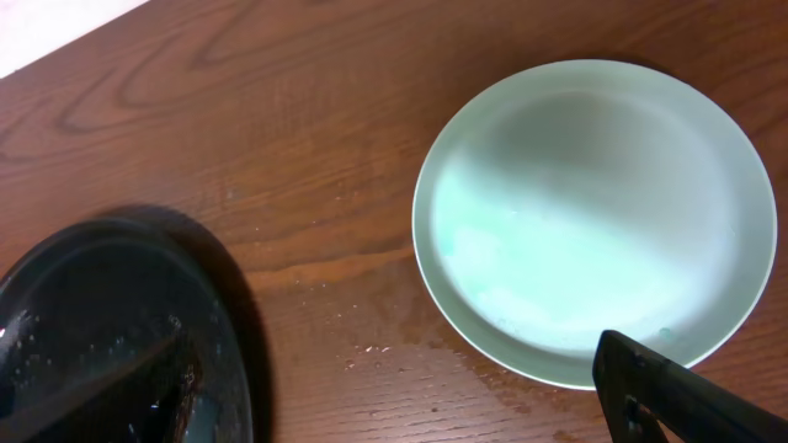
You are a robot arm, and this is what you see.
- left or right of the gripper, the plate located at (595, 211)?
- Right
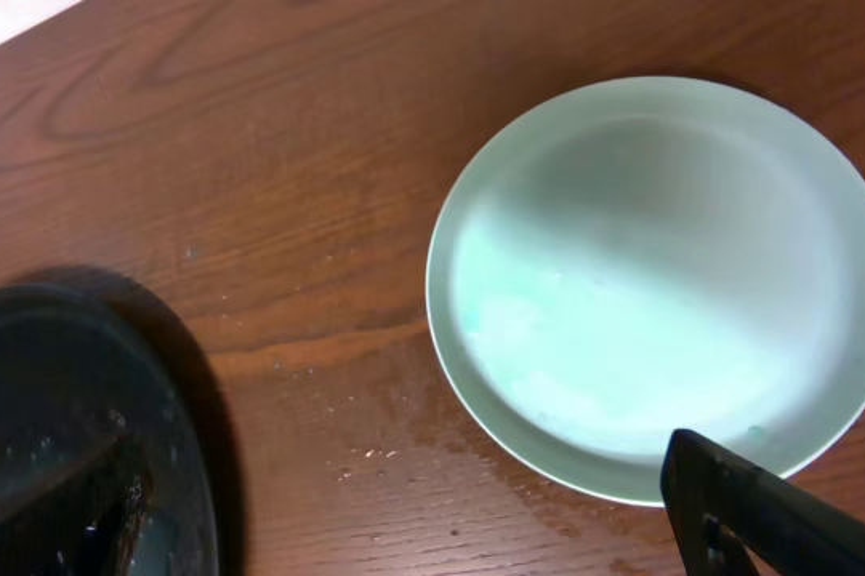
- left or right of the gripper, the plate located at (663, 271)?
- Right
